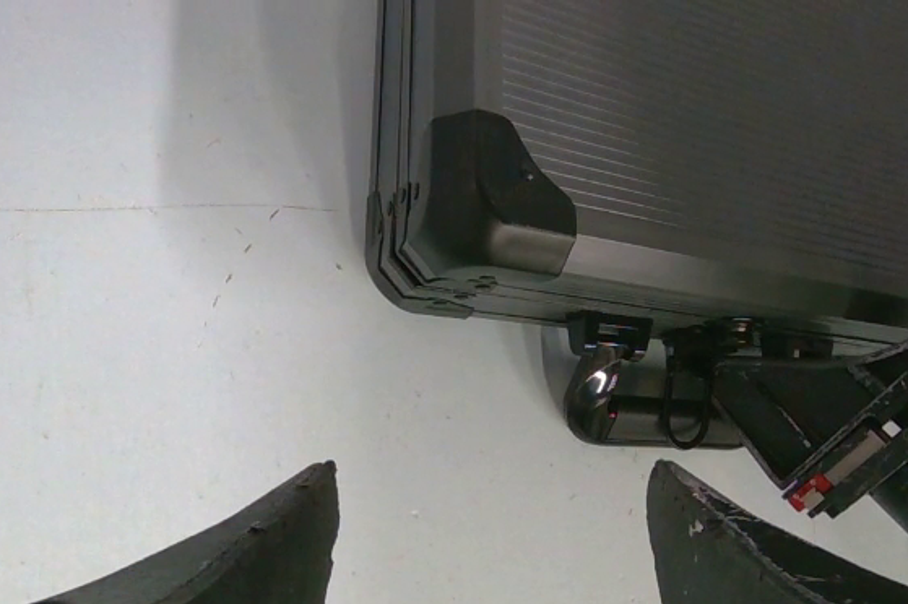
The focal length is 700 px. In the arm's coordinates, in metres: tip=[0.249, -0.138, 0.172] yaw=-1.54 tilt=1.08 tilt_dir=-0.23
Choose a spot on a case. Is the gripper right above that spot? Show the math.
Case: pixel (681, 163)
Where the gripper would land: (325, 487)
Error right in the picture: about 0.113 m
Error up in the picture: about 0.125 m
Picture right, in the arm's axes = (cos(yaw), sin(yaw)) = (cos(-1.54), sin(-1.54)) = (0.031, -1.000)
Picture up, in the arm's axes = (-sin(yaw), cos(yaw)) = (1.000, 0.031)
Move = error right * picture right + error up * picture up = 0.113 * (0.031, -1.000) + 0.125 * (1.000, 0.031) = (0.129, -0.109) m
Target = tip + move = (0.249, -0.138) + (0.129, -0.109) = (0.378, -0.247) m
Length of the move = sqrt(0.129^2 + (-0.109)^2) = 0.169 m
Lined up (within 0.02 m)? 0.169 >= 0.02, so no
